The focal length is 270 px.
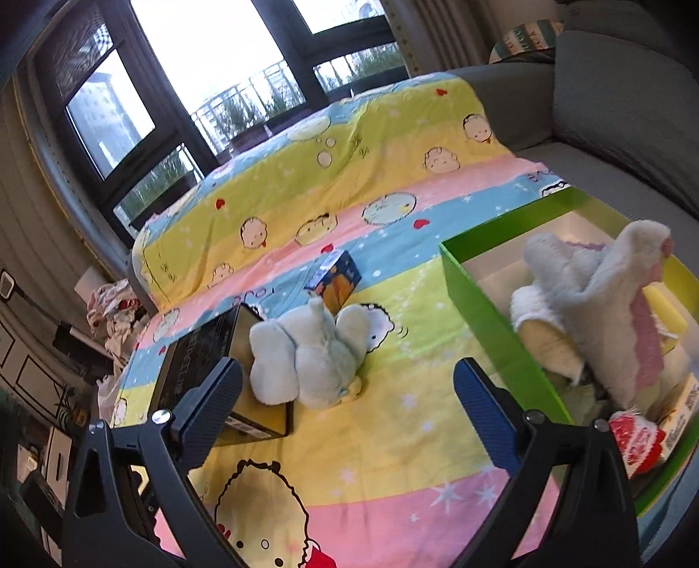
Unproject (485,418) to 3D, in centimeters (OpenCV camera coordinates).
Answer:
(4.6, 4.5, 7.6)

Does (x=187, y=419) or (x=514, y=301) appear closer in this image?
(x=187, y=419)

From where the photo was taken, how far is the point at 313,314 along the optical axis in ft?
0.763

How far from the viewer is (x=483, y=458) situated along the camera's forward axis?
0.149 metres

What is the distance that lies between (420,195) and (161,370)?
0.471m

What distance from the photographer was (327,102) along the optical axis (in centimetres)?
97.2

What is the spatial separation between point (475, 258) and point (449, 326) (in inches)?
2.83

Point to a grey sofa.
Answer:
[612, 109]

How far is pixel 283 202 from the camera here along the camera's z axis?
0.533 m

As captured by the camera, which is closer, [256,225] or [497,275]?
[497,275]

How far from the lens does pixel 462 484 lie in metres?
0.142

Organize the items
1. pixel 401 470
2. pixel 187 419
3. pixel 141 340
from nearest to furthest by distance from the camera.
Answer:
pixel 187 419 < pixel 401 470 < pixel 141 340

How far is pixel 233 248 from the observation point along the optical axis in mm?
565

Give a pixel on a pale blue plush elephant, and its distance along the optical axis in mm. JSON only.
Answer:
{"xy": [313, 354], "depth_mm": 216}

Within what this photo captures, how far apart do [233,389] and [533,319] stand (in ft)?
0.526

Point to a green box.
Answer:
(494, 302)

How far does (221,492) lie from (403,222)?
0.439m

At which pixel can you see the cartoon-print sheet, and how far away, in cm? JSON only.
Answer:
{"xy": [393, 437], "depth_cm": 19.3}

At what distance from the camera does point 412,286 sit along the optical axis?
1.001 feet

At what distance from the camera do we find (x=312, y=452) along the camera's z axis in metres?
0.210

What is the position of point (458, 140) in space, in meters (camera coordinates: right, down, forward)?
(0.227, -0.308, 0.475)
